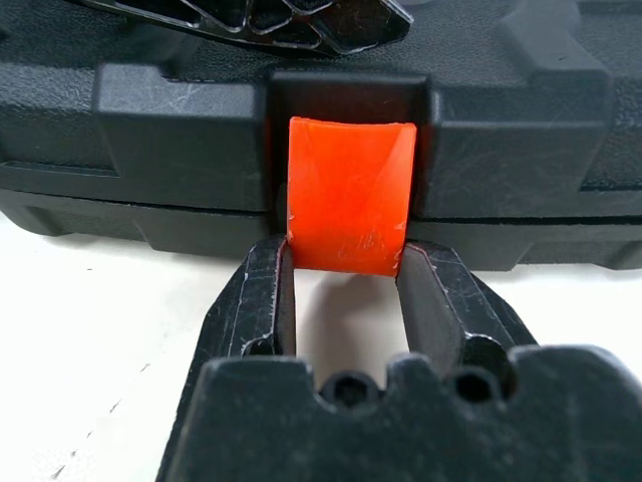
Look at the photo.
- Tell me whether the small orange latch @ (351, 196) is closer to the camera than the surface at (463, 467). Yes or no?
= no
- How far off is the small orange latch @ (351, 196) from the surface at (456, 128) (centimetres)? Number only.
= 2.8
- What's the distance between the surface at (188, 18) and the surface at (463, 467) (centimetres)? Number only.
= 9.0
- How much distance separates the camera from the surface at (188, 18) (centimetres)? Number only.
= 8.0
- Looking at this photo, what's the depth of the surface at (107, 39) (centimetres)? Number only.
= 9.7
- Give me the direct distance from the surface at (448, 310) to the surface at (107, 39). I need it in centimetres. Number only.
= 10.1
